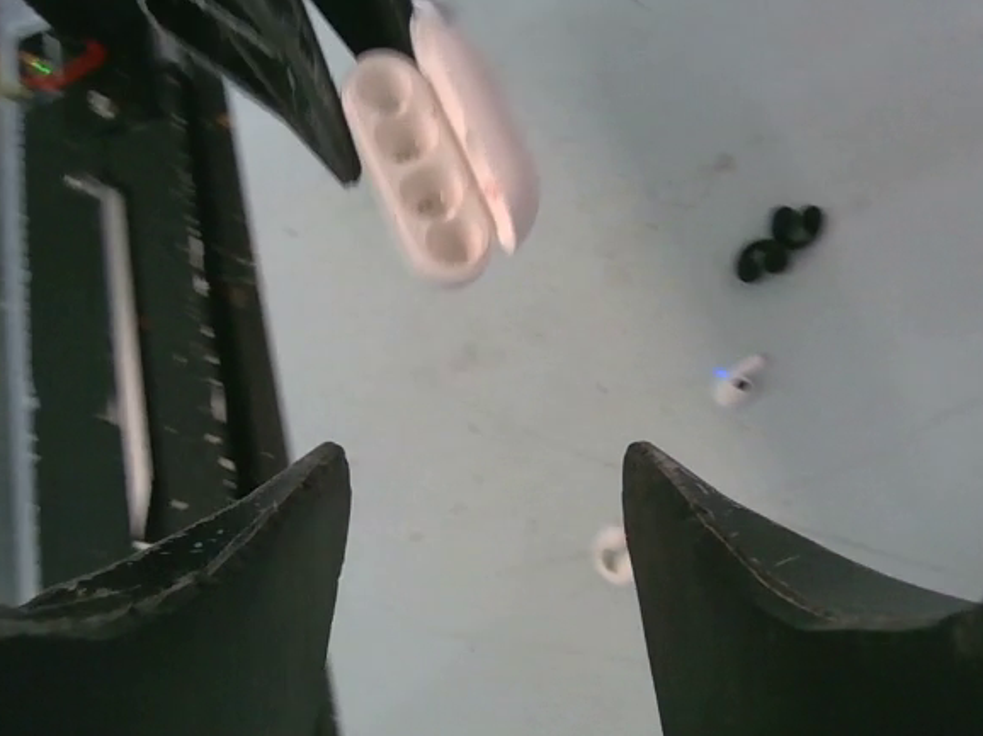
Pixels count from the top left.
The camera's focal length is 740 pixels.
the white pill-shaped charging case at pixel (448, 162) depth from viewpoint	19.1 centimeters
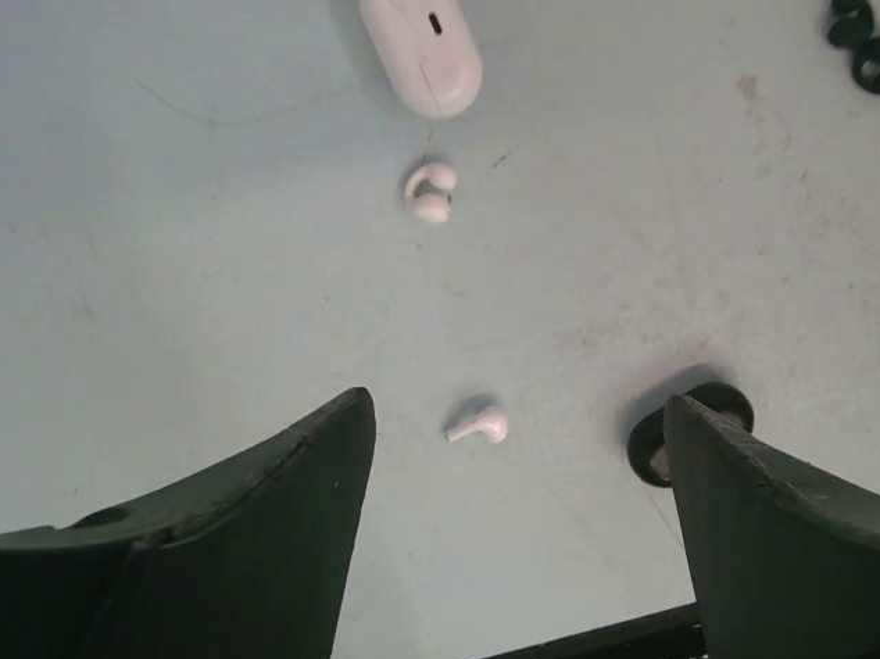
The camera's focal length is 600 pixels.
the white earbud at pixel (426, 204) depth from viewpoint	27.0 centimeters
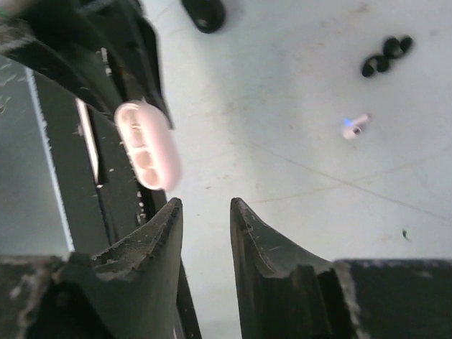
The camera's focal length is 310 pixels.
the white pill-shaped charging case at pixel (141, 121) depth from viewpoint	21.3 centimeters
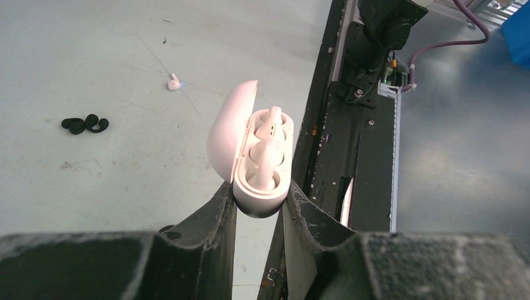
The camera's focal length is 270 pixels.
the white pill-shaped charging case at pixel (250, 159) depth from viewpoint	12.0 centimeters
